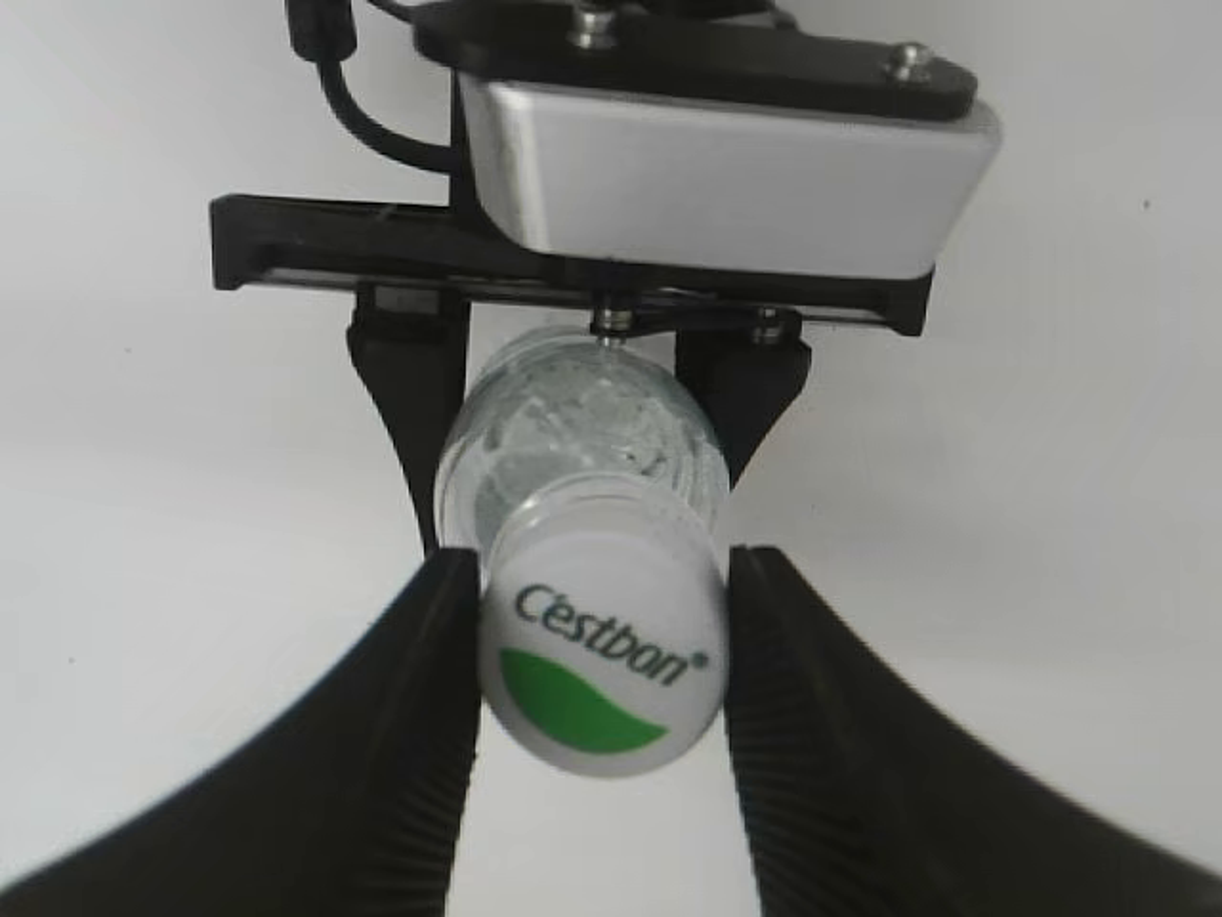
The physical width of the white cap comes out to 2.8 centimeters.
